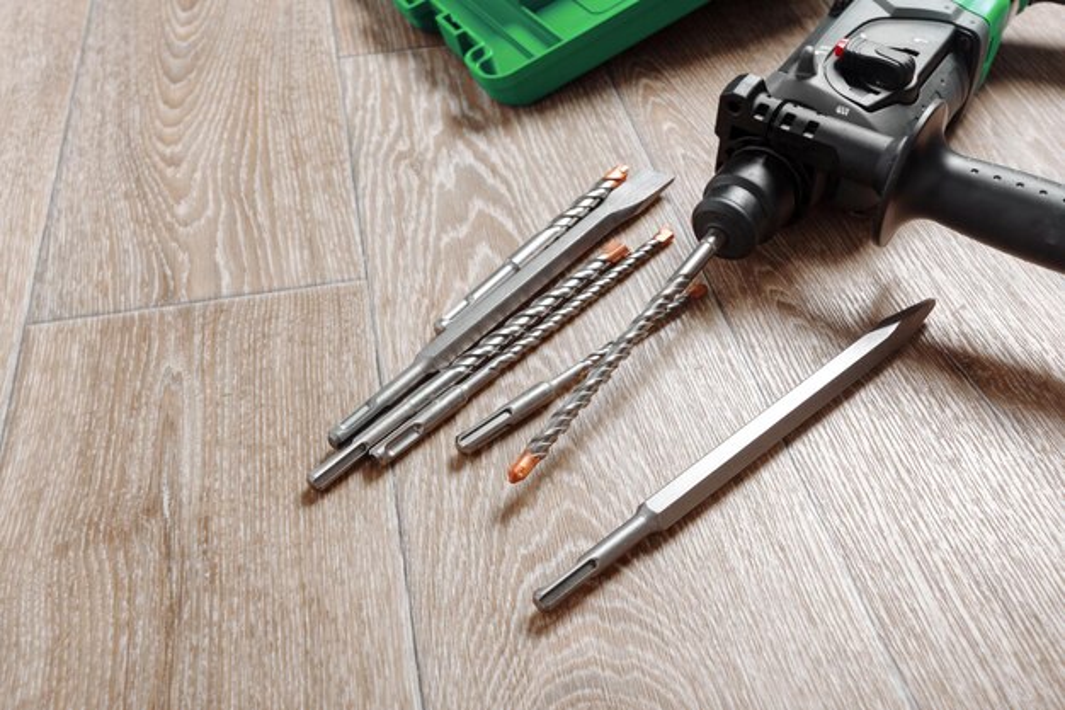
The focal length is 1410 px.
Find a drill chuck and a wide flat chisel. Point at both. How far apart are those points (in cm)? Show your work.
Drill chuck: pixel (749, 201), depth ≈ 66.8 cm
Wide flat chisel: pixel (509, 297), depth ≈ 68.6 cm
Difference across the image ≈ 12.3 cm
Depth difference = 68.6 - 66.8 = 1.8 cm
Distance = √(difference across the image² + depth difference²) = √(12.3² + 1.8²) = 12.4 cm
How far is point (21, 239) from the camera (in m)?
0.76
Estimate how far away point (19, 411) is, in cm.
67.6
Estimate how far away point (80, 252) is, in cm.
75.0
